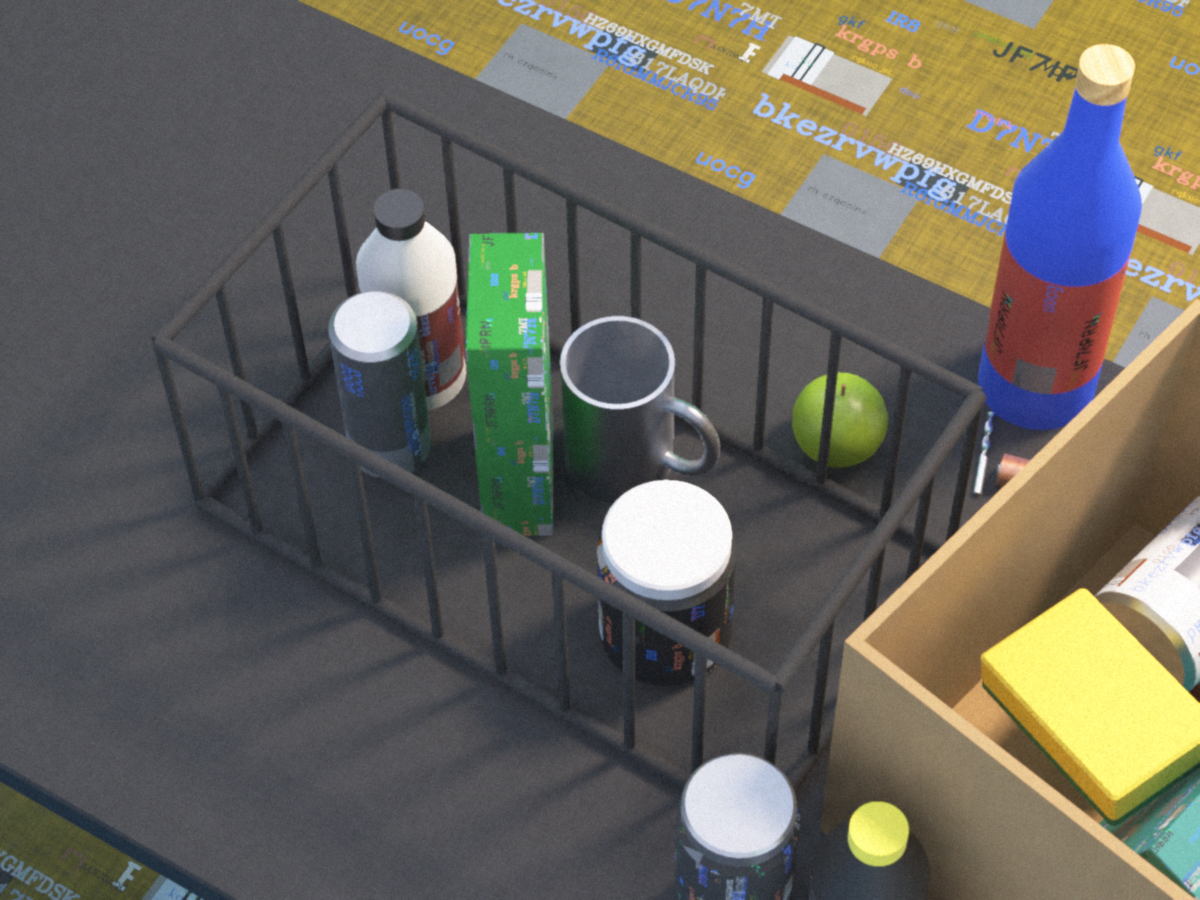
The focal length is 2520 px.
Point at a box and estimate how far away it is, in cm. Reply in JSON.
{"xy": [511, 379], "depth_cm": 144.2}
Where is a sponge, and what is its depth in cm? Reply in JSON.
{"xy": [1096, 705], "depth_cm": 133.4}
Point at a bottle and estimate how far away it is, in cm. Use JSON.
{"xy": [1064, 257], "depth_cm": 147.6}
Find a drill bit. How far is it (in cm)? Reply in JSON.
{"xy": [983, 457], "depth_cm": 160.4}
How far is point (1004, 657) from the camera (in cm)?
135.9
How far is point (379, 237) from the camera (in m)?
1.53
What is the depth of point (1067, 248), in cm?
146.9
